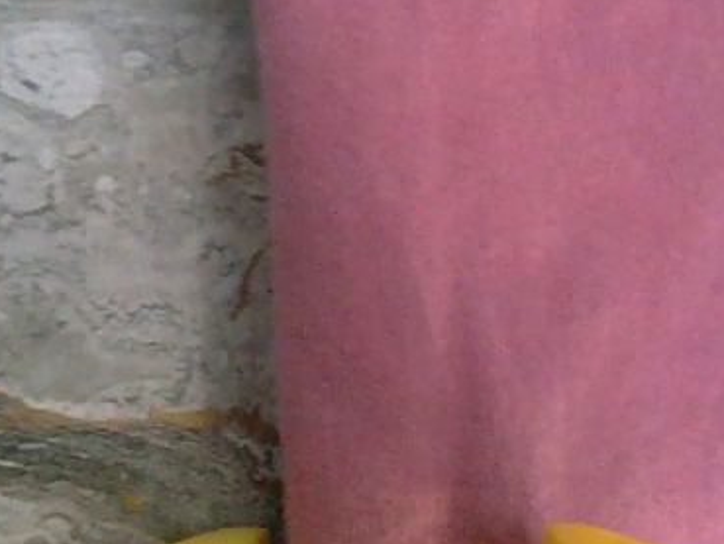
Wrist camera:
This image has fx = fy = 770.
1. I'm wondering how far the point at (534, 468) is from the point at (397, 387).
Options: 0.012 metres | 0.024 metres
0.024 metres
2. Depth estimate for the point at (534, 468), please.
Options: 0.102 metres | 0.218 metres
0.102 metres
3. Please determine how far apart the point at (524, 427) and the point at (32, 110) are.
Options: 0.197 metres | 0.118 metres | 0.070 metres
0.070 metres
